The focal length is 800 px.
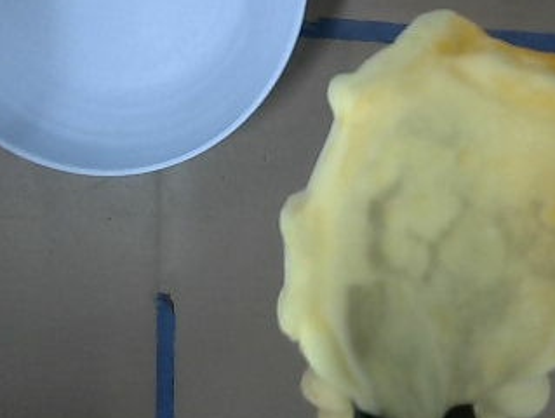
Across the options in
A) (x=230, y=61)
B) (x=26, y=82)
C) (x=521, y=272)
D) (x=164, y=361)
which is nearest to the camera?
(x=521, y=272)

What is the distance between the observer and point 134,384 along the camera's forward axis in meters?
0.46

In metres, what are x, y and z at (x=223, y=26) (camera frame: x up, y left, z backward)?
(0.088, 0.026, -0.388)

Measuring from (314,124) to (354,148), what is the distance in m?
0.25

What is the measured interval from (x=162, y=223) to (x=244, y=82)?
9.4cm

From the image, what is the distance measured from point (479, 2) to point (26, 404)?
326 millimetres

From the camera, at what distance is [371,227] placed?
0.497 ft

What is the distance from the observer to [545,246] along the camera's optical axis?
0.485ft

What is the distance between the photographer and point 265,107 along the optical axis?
401 millimetres

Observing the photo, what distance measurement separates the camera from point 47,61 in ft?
1.33

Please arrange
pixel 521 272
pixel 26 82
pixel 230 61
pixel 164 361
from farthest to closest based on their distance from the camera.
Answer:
pixel 164 361 > pixel 26 82 > pixel 230 61 > pixel 521 272

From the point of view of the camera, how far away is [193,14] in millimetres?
391

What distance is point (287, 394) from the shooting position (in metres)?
0.45

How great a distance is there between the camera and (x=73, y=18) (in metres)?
0.40

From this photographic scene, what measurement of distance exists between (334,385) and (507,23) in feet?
0.88

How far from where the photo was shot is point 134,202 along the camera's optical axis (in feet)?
1.40

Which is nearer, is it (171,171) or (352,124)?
(352,124)

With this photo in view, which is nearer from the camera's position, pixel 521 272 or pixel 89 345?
pixel 521 272

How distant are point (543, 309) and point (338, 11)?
26.1 cm

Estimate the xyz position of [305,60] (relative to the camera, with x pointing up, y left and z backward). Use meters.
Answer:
(0.073, -0.014, -0.391)

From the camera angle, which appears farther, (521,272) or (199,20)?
(199,20)

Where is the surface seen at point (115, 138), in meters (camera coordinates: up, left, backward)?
(0.035, 0.079, -0.405)

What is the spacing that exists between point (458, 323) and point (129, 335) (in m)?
0.33
